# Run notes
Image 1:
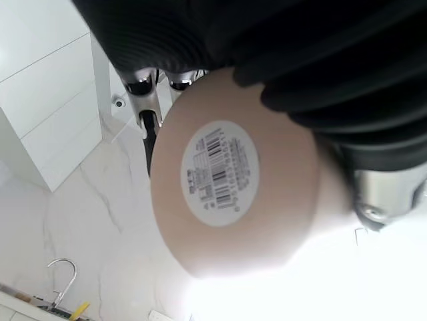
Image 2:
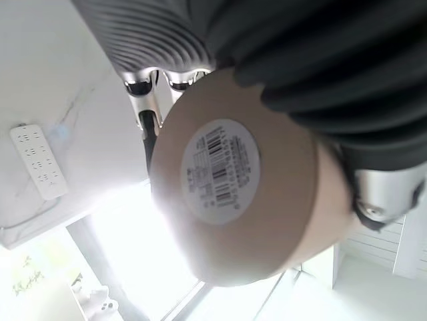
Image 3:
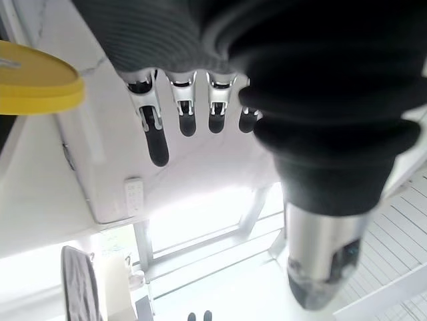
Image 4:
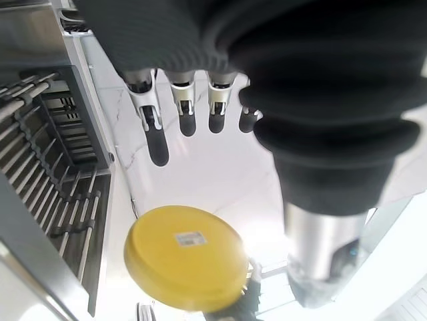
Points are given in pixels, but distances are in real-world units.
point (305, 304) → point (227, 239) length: 265 mm
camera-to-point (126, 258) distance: 280 mm
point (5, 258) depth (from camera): 140 mm
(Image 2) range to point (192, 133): 95 mm
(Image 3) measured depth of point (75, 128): 646 mm
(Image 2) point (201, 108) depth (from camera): 92 mm
